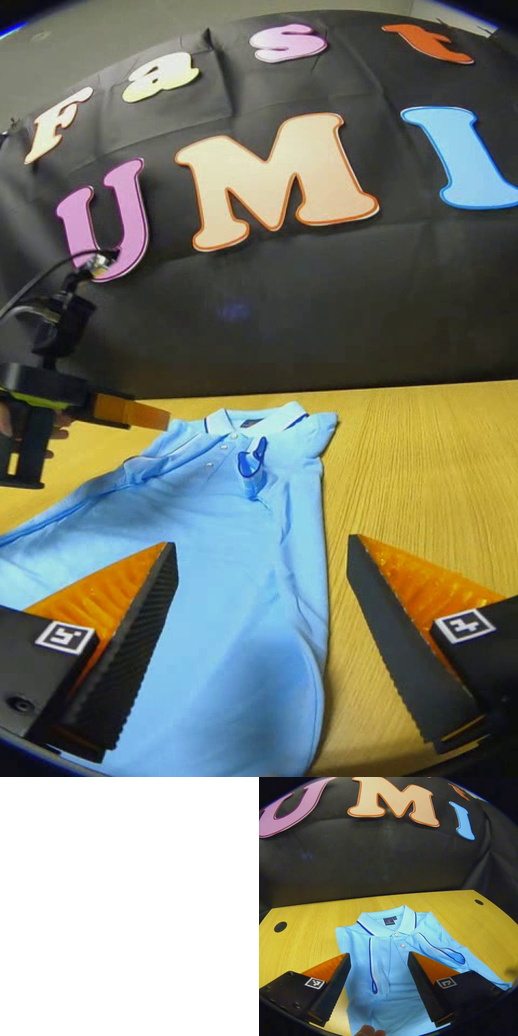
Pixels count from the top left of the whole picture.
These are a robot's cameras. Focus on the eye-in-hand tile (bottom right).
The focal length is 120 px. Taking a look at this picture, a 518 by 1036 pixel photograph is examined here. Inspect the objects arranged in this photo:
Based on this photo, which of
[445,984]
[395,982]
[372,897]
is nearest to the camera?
[445,984]

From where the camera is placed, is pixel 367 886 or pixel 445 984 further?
pixel 367 886

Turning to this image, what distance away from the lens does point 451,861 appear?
43.2cm

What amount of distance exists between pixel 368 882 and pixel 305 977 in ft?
1.217

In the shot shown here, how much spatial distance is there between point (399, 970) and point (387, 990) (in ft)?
0.169

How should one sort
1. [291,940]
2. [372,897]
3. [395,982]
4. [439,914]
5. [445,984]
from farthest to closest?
[372,897] → [439,914] → [291,940] → [395,982] → [445,984]

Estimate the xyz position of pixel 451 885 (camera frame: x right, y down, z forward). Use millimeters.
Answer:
(320, -124, 514)

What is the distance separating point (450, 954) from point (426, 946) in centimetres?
5.9

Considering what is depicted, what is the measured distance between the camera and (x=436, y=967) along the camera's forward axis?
0.100m

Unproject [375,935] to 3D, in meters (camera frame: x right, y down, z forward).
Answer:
(-0.031, 0.077, 0.263)

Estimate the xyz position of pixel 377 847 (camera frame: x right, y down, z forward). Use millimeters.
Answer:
(-30, -215, 320)

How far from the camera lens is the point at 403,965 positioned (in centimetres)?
19.4

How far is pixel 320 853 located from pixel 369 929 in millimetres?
297

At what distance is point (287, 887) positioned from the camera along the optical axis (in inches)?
11.19

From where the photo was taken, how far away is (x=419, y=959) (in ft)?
0.404

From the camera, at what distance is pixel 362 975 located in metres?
0.167

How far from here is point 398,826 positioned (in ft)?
0.952

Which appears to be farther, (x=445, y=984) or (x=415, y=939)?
(x=415, y=939)

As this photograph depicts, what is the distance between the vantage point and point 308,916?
31.0 cm

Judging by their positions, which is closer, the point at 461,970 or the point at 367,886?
the point at 461,970

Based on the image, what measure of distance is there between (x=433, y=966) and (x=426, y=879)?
0.425 meters

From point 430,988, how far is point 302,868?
0.431m

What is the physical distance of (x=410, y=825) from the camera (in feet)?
0.973
